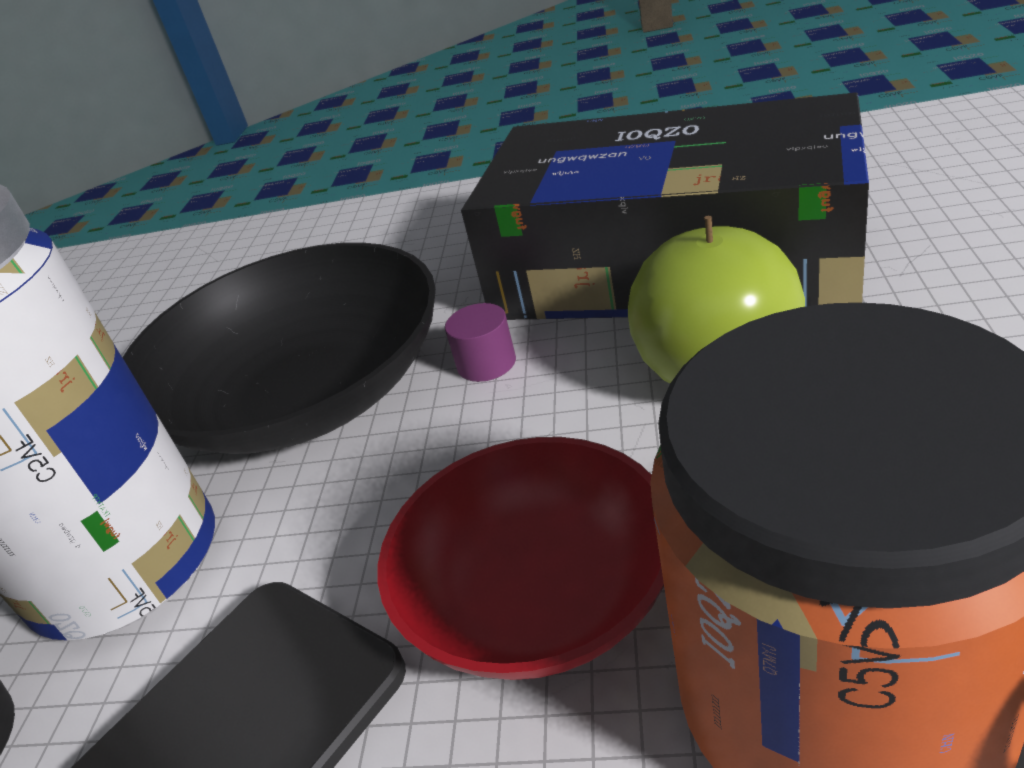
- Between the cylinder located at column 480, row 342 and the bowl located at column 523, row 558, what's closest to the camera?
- The bowl
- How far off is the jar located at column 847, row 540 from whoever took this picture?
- Approx. 147 mm
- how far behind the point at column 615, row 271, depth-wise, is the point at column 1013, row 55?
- Approx. 1931 mm
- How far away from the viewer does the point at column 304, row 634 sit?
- Approx. 281 mm
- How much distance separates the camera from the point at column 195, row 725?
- Approx. 261 mm
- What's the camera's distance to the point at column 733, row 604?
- Approx. 165 mm
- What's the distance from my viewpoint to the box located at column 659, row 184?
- Approx. 365 mm
